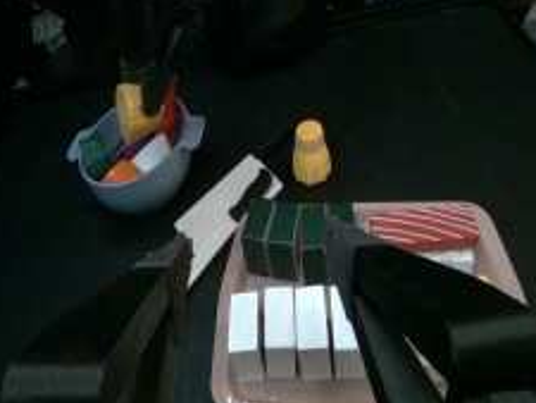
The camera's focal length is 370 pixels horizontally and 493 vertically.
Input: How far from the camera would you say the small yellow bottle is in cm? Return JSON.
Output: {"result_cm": 37.3}
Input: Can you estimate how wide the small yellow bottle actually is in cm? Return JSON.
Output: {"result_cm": 3.6}
